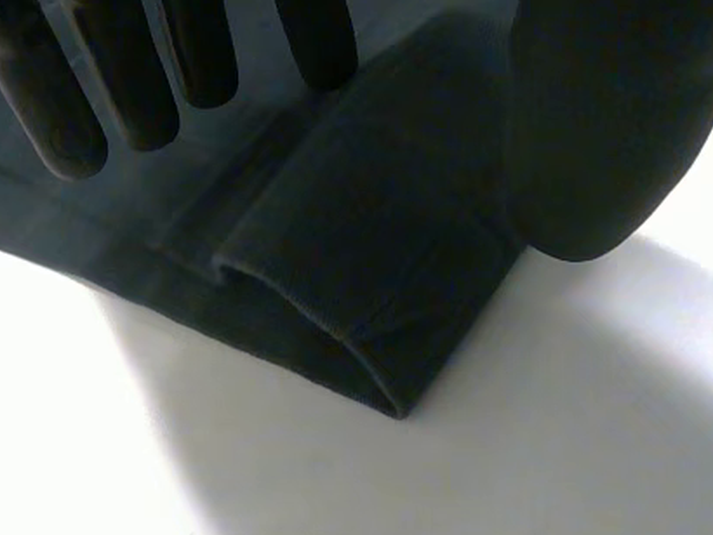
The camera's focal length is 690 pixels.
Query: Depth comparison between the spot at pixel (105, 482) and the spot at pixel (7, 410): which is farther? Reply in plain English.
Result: I think the spot at pixel (7, 410).
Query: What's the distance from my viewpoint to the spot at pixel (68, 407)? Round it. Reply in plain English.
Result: Approximately 15 cm.
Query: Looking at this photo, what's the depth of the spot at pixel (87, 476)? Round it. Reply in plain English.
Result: Roughly 14 cm from the viewpoint.
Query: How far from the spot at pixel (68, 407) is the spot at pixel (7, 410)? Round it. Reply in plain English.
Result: Looks like 2 cm.
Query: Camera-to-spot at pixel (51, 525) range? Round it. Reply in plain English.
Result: I'd estimate 13 cm.
